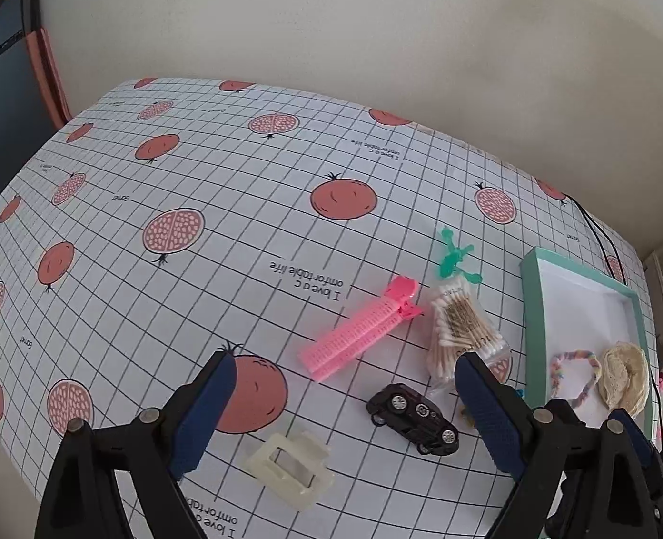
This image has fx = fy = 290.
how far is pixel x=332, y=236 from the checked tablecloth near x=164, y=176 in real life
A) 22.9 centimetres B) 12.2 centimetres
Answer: A
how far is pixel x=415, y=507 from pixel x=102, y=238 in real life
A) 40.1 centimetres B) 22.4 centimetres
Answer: A
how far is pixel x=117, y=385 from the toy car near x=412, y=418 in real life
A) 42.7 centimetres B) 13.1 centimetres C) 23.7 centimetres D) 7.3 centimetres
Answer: C
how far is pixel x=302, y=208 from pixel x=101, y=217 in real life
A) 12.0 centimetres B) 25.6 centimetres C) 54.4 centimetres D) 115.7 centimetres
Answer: B
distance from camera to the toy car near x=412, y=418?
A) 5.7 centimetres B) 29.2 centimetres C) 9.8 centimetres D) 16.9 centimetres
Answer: D
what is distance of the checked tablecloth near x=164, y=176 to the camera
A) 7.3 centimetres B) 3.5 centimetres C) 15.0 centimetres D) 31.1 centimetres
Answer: D
